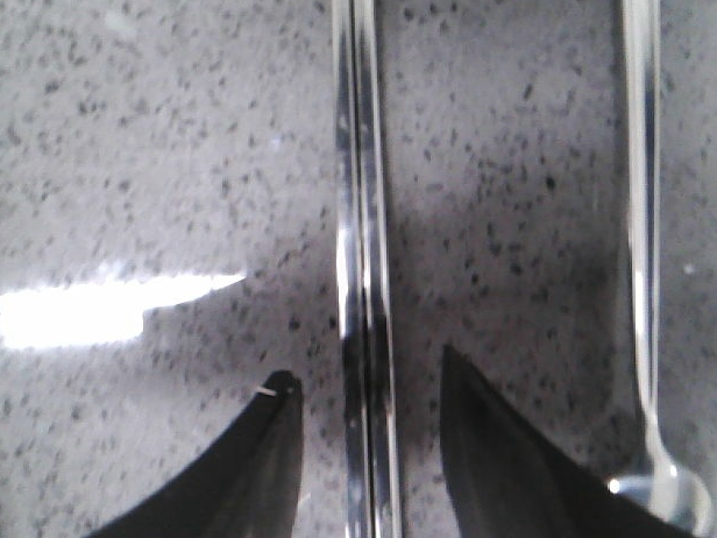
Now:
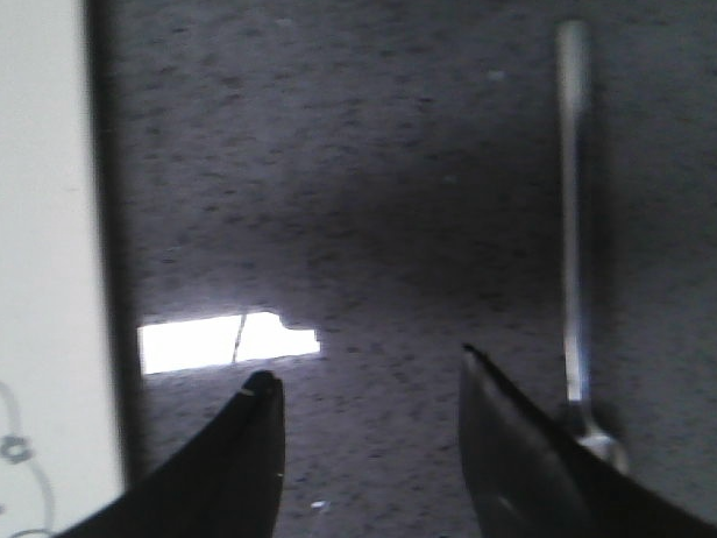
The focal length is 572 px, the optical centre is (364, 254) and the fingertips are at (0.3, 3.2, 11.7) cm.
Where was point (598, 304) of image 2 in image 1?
[670, 267]
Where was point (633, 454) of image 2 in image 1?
out of view
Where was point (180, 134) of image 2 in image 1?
out of view
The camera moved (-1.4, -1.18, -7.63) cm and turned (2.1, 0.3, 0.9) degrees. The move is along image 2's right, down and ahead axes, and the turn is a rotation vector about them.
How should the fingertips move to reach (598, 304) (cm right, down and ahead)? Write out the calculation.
Same point in image 1: (670, 267)
Lens distortion: small
Without the rotation = (670, 267) rotated by (-2.1, -0.3, -0.9) degrees = (667, 283)
Disparity in x = 667 − 598 = 69 px
Pixels from centre = 667 − 364 = 303 px
Depth = (focal length × move right − pixels from centre × move ahead) ÷ disparity = (572 × (-1.4) − 303 × (-7.63)) ÷ 69 = (-800.8 − (-2311.89)) ÷ 69 = 1511.09 ÷ 69 = 21.9 cm
Right of the camera = (x − centre x) × depth ÷ focal length = (598 − 364) × 21.9 ÷ 572 = 9.0 cm
Down from the camera = (y − centre y) × depth ÷ focal length = (304 − 254) × 21.9 ÷ 572 = 1.9 cm
From the fingertips = (right, down, depth) − fingertips = (9.0, 1.9, 21.9) − (0.3, 3.2, 11.7) = (8.7, -1.3, 10.2) cm
Between the fingers? no
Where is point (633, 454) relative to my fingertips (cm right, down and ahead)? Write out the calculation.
Same point in image 1: out of view, so can't triangulate
Depth ≈ 21.7 cm
Right of the camera = (x − centre x) × depth ÷ focal length = (633 − 364) × 21.7 ÷ 572 = 10.2 cm
Down from the camera = (y − centre y) × depth ÷ focal length = (454 − 254) × 21.7 ÷ 572 = 7.6 cm
From the fingertips = (right, down, depth) − fingertips = (10.2, 7.6, 21.7) − (0.3, 3.2, 11.7) = (9.9, 4.4, 10.0) cm
Between the fingers? no
